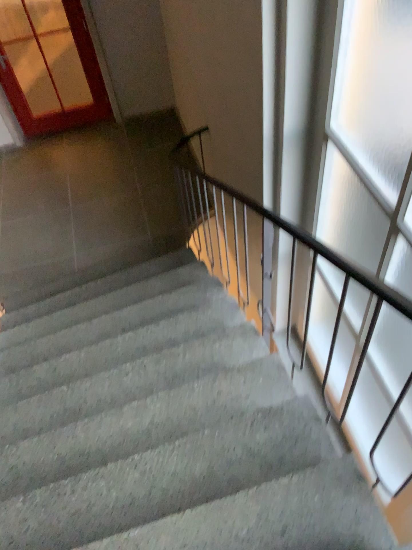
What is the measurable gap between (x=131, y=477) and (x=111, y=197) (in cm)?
334

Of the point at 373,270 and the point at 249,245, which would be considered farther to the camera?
the point at 249,245

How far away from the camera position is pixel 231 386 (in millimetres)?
2166

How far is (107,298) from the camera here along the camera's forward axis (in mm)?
3199

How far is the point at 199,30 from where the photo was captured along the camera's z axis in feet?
10.1

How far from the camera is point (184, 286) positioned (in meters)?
3.07

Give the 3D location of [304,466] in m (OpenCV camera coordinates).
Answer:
(0.36, 0.72, 1.66)

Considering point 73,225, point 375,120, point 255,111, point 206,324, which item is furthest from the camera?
point 73,225

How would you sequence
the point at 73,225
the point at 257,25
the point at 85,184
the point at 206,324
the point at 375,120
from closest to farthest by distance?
the point at 375,120 < the point at 257,25 < the point at 206,324 < the point at 73,225 < the point at 85,184

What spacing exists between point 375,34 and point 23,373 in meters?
2.50

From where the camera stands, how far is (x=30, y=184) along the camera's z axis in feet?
16.2

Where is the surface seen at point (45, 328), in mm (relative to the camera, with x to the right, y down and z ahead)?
(-1097, 407, 3123)

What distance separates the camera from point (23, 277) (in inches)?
162

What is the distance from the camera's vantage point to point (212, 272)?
10.4 feet

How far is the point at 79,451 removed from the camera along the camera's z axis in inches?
78.3

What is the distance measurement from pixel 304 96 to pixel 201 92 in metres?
1.69

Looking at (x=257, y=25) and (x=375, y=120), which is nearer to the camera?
(x=375, y=120)

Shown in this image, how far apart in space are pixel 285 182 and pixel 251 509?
5.20ft

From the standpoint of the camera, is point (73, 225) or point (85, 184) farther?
point (85, 184)

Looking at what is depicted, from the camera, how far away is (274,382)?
2088 mm

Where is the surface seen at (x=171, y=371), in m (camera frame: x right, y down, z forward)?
(-0.17, 0.52, 2.32)

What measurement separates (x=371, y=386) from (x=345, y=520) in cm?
82

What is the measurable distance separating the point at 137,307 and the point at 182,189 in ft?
3.48
